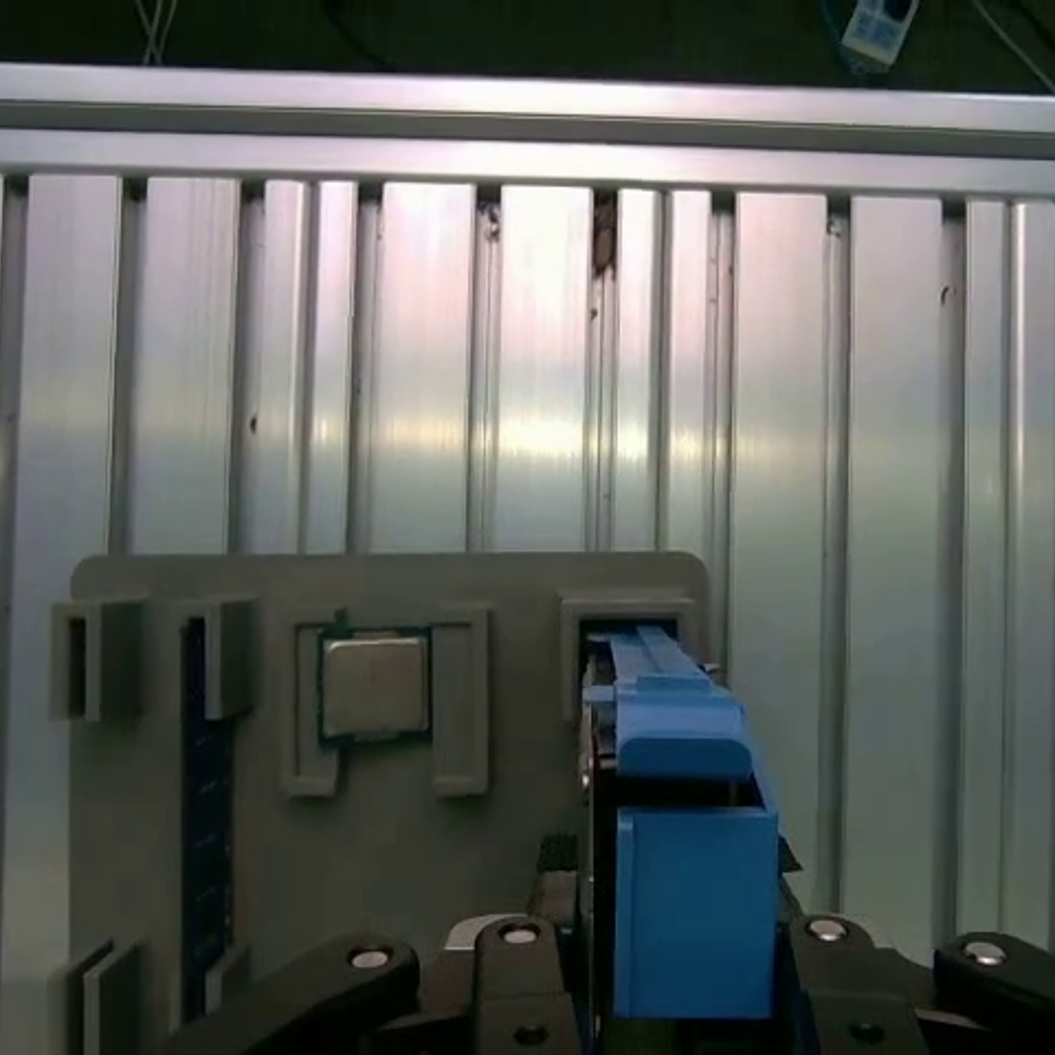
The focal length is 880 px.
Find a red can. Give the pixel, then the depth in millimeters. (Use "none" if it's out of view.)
none

Find the small square chip and give the pixel. (Use "none" if it's out of view.)
[376, 689]

